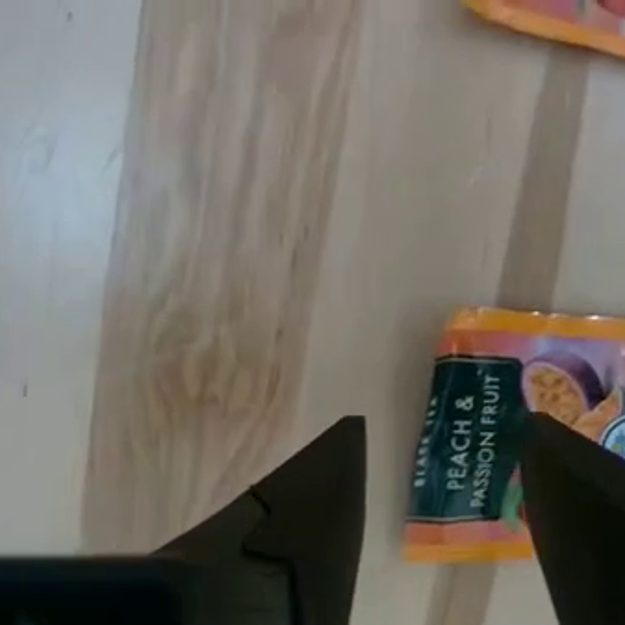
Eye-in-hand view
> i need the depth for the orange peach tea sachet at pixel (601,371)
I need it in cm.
15.4 centimetres
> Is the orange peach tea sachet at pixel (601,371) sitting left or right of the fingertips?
Right
